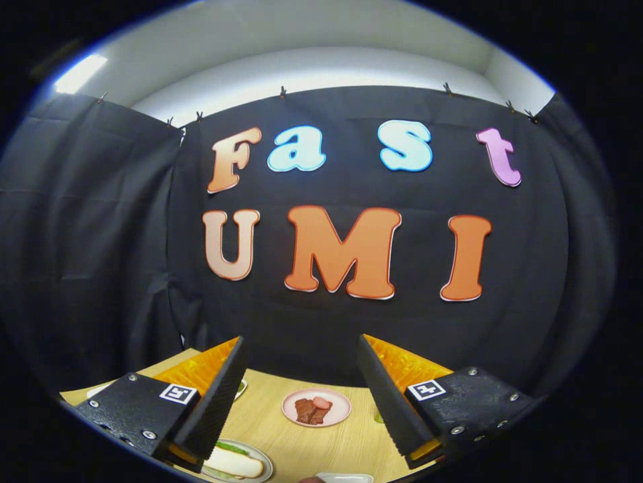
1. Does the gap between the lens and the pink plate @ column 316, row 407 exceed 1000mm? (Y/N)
N.
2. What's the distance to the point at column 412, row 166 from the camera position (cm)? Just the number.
66.4
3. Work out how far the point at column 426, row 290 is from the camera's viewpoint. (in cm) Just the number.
61.5
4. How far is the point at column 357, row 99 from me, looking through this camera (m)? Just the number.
0.744
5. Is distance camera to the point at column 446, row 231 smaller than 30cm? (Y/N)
N.
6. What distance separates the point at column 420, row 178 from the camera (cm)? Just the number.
65.3
